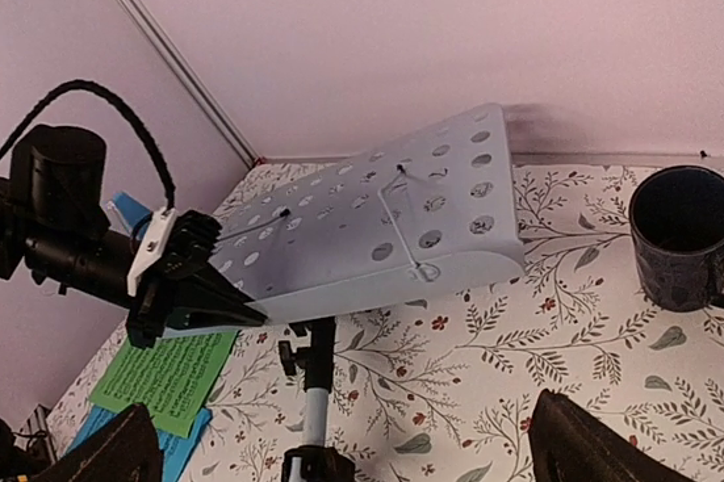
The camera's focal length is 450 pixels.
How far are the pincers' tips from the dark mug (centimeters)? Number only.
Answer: 34.6
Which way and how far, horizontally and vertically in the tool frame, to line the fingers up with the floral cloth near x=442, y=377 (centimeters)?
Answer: right: 9.0; down: 21.4
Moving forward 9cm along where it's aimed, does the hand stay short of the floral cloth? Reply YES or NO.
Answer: YES
